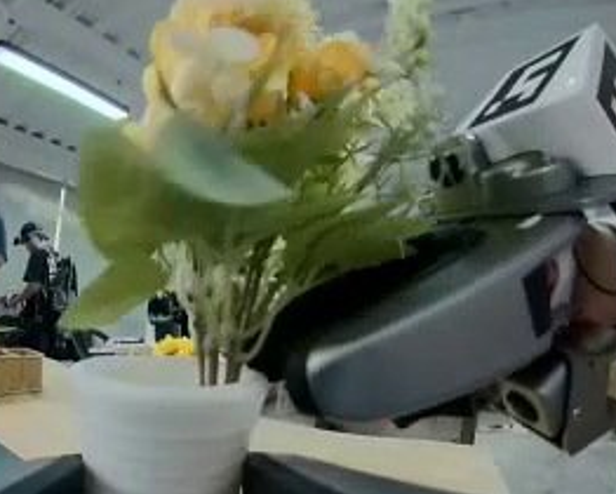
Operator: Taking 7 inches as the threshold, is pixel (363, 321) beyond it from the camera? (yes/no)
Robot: No
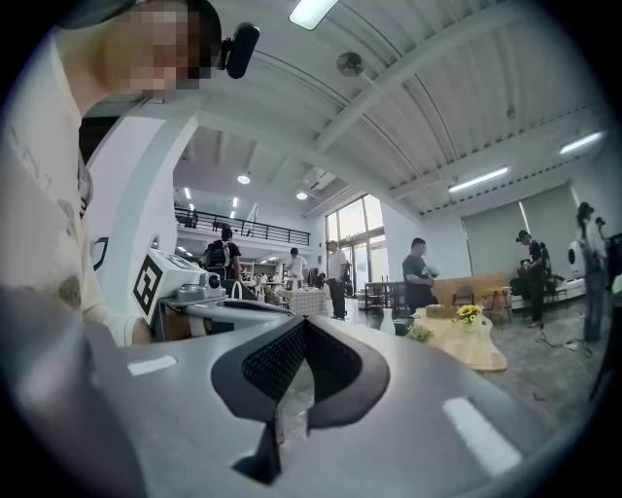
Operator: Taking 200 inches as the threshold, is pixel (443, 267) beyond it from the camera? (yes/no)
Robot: No
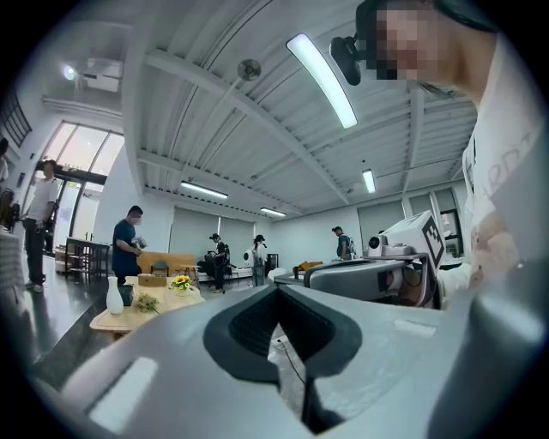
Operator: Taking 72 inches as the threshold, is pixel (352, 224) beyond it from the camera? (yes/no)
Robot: Yes
